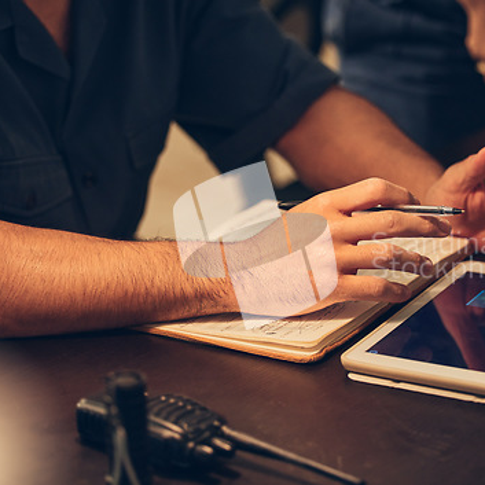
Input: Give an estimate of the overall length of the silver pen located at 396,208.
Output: 15.3cm
